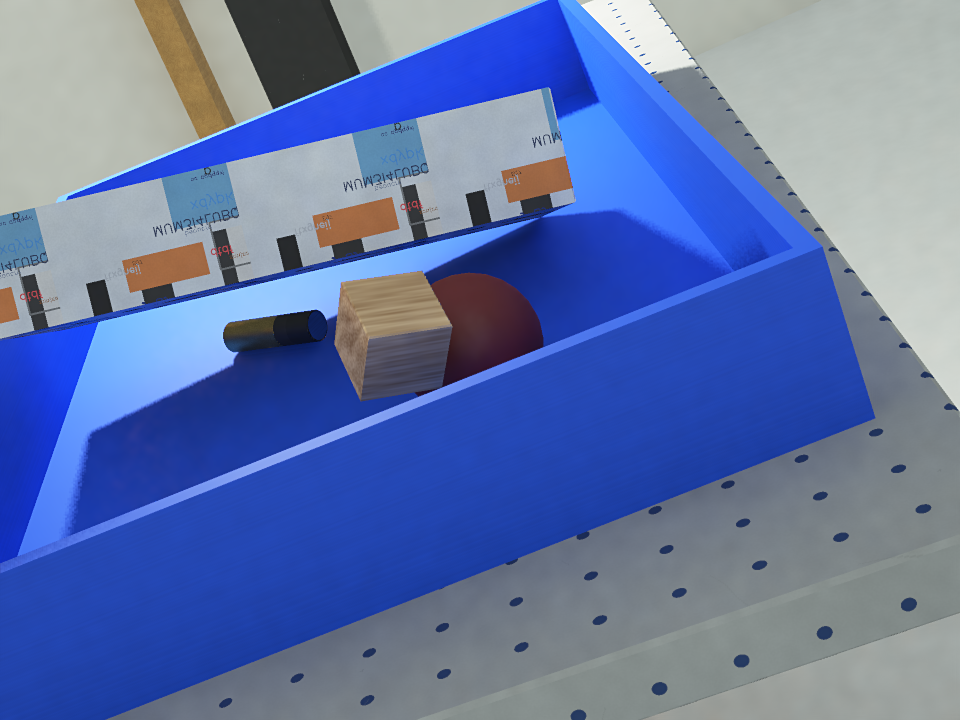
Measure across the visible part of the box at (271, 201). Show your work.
Physical size ≈ 5.8 cm
Endpoints: (261, 154), (289, 276)
Size in pixels = √((289 − 261)² + (276 − 154)²) = 125 px
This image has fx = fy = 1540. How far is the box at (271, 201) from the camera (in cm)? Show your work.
Depth = focal length × physical size ÷ size in pixels = 1540 × 5.8 ÷ 125 = 71.5 cm
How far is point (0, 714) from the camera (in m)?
0.601
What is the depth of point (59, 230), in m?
0.719
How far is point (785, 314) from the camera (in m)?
0.571
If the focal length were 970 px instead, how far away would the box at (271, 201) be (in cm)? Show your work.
Depth = focal length × physical size ÷ size in pixels = 970 × 5.8 ÷ 125 = 45.0 cm
